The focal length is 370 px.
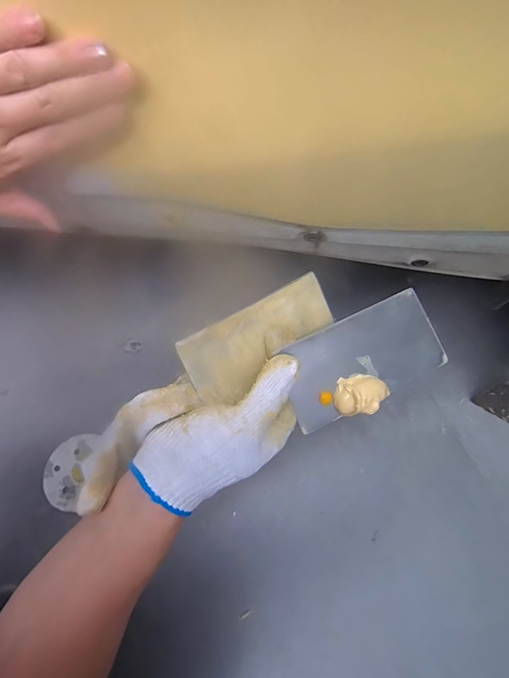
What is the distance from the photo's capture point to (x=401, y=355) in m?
0.31

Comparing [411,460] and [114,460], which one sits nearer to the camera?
[114,460]

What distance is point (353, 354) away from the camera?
0.980 feet

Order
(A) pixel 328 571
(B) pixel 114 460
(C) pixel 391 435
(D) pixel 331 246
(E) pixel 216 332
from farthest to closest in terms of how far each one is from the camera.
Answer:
(C) pixel 391 435 → (A) pixel 328 571 → (D) pixel 331 246 → (B) pixel 114 460 → (E) pixel 216 332

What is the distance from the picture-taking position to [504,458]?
665 millimetres

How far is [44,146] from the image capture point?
23.7 centimetres

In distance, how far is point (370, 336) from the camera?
11.80 inches

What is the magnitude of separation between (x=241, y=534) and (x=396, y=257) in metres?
0.47

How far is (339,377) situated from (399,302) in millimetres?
78

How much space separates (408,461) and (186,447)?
1.789 feet

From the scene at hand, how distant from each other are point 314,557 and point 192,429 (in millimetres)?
438

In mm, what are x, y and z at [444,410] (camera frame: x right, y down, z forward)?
(356, 135, 694)

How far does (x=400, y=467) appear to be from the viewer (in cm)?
66.5

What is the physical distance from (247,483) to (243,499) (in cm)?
2.5

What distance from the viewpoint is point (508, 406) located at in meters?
0.67

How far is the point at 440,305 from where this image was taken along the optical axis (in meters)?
0.71

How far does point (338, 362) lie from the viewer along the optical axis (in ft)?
0.97

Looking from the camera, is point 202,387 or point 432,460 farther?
point 432,460

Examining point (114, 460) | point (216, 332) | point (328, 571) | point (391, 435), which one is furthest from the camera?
point (391, 435)

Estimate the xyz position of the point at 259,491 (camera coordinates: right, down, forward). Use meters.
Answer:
(0.008, 0.248, 0.603)

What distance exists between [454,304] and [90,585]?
694mm

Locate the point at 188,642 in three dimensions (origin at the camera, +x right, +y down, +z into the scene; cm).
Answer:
(-9.3, 42.7, 52.1)

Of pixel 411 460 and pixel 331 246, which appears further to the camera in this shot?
pixel 411 460
